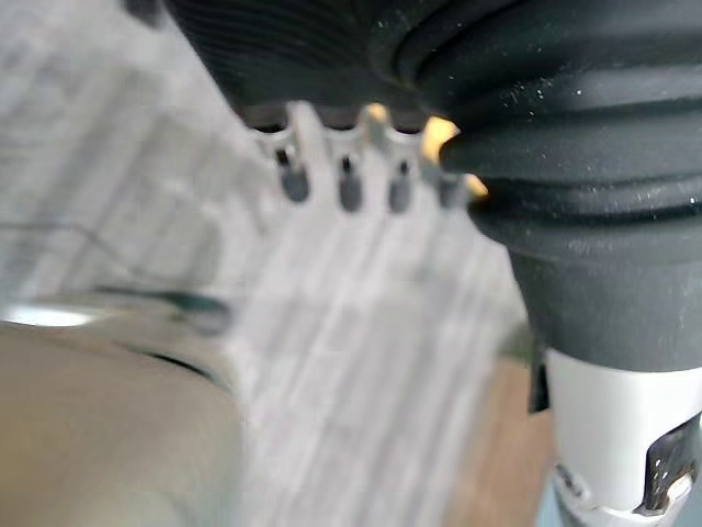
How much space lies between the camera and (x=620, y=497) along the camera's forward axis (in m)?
0.080

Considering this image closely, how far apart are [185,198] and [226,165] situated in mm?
78

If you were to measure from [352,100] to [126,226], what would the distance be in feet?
1.617

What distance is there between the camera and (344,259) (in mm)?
596

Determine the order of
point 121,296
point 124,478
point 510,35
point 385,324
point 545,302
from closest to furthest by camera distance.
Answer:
point 510,35 → point 545,302 → point 124,478 → point 121,296 → point 385,324

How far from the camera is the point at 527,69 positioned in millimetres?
47

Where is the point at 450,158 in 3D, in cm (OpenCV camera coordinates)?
(1.7, -2.2, 6.3)

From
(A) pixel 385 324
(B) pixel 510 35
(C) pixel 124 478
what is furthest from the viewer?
(A) pixel 385 324

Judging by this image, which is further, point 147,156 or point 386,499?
point 386,499

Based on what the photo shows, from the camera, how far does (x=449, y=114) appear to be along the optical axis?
0.204 ft

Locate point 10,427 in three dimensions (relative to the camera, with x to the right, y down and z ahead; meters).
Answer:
(-0.119, 0.053, 0.110)

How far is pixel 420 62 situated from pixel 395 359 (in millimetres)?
628

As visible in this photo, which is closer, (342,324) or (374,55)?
(374,55)

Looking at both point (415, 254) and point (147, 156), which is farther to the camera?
point (415, 254)

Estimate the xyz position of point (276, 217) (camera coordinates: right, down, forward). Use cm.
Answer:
(-13.9, -8.9, 54.3)

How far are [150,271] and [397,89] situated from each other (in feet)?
1.637

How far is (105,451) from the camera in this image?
0.396 feet

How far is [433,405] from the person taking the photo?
693mm

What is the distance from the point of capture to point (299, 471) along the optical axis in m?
0.577

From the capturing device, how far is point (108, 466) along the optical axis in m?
0.118

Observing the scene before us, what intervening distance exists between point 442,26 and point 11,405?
176 millimetres

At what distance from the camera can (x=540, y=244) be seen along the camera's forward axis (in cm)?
5.7

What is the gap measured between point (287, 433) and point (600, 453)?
569 millimetres
